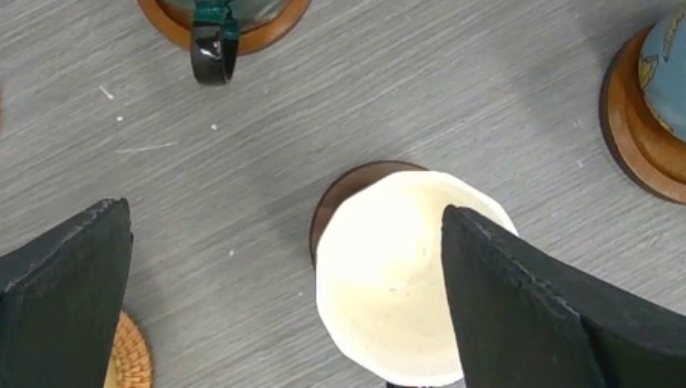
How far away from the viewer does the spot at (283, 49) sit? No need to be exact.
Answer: ~379 millimetres
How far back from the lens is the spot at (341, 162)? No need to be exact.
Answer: ~381 millimetres
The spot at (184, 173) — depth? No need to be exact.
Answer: ~379 millimetres
